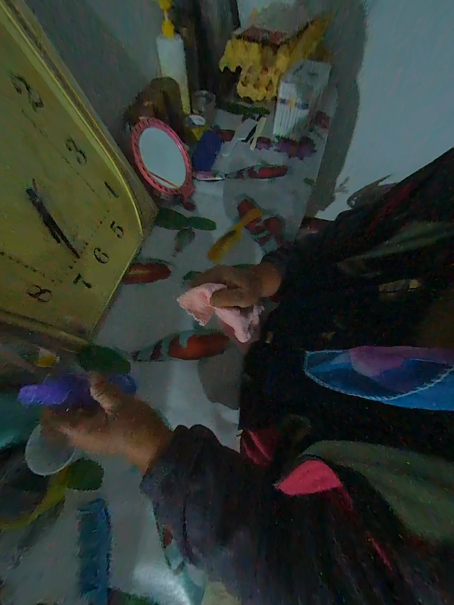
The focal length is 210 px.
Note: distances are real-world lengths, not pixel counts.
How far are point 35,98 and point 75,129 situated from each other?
0.058m

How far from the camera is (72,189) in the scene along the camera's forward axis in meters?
0.415

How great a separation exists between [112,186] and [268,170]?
18.48 inches

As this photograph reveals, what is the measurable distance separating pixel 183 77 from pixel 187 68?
0.126 feet

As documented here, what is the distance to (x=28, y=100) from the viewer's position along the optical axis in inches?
12.61

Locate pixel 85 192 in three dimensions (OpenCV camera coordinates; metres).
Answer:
(-0.292, -0.226, 0.428)

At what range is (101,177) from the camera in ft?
1.441

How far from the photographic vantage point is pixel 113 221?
0.487 metres

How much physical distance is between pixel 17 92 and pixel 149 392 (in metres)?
0.513

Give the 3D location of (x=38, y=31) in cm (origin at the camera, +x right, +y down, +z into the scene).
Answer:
(-27.5, -39.5, 30.3)

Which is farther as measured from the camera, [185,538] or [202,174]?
[202,174]

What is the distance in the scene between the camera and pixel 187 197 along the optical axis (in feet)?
1.970

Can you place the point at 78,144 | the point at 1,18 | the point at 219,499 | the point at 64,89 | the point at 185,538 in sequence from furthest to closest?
the point at 78,144 → the point at 64,89 → the point at 1,18 → the point at 219,499 → the point at 185,538

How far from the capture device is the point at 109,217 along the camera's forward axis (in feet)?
1.561

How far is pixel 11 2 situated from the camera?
0.279 m

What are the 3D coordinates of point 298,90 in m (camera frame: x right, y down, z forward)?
(0.211, -0.628, 0.615)

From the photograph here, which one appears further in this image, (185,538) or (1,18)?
(1,18)

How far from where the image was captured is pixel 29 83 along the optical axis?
31.3cm

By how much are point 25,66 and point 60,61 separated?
0.172ft

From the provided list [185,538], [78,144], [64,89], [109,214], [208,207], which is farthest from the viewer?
[208,207]

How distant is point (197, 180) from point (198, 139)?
24.6 cm

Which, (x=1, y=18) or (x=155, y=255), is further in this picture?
(x=155, y=255)

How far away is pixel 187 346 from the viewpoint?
441 mm
